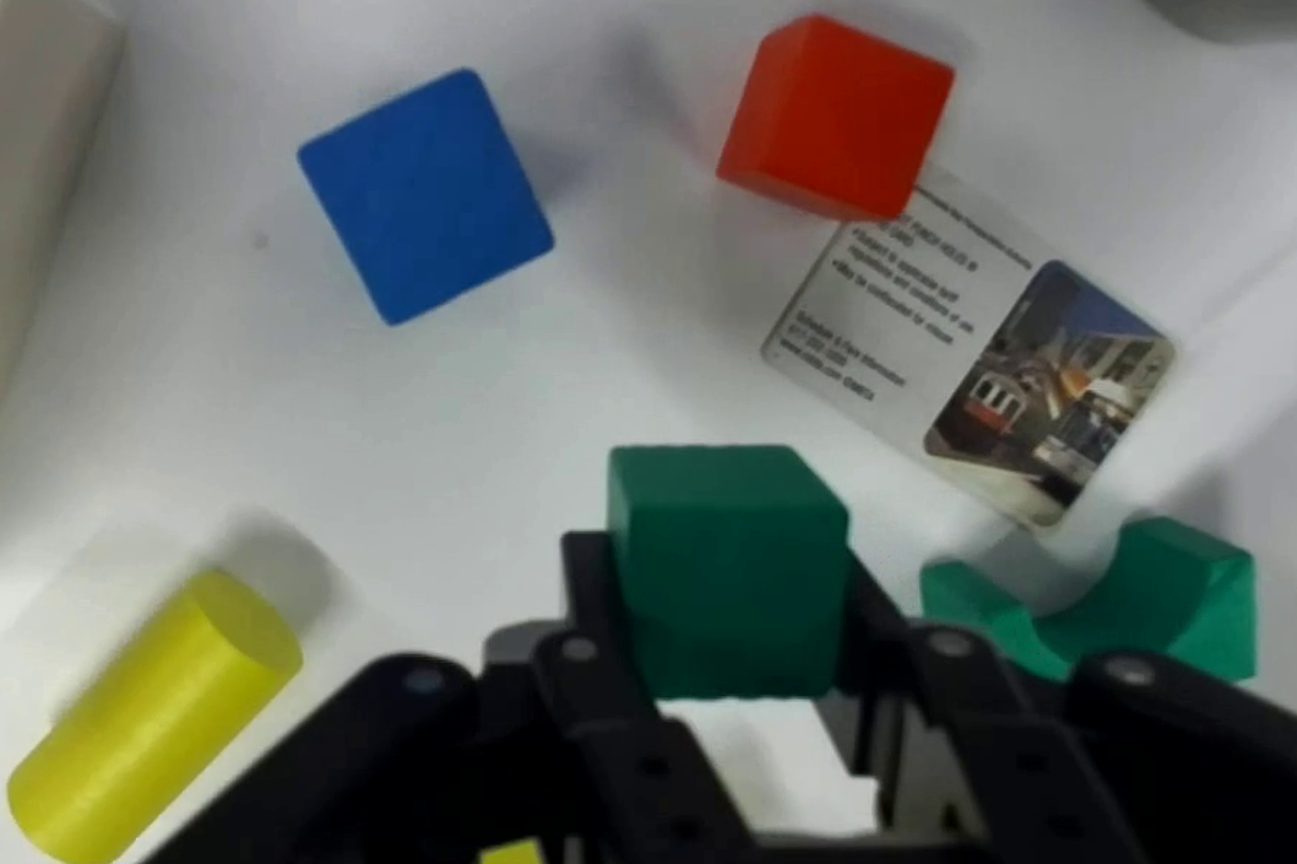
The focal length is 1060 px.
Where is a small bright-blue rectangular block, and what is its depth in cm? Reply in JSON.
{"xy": [427, 196], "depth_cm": 16.1}
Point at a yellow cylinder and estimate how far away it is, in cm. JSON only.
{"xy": [154, 722], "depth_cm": 21.3}
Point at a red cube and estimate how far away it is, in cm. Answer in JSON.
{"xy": [837, 117], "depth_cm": 19.3}
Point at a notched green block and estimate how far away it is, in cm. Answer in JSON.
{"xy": [1142, 615], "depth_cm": 23.3}
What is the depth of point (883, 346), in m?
0.233
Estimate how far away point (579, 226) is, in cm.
22.2
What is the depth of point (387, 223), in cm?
16.2
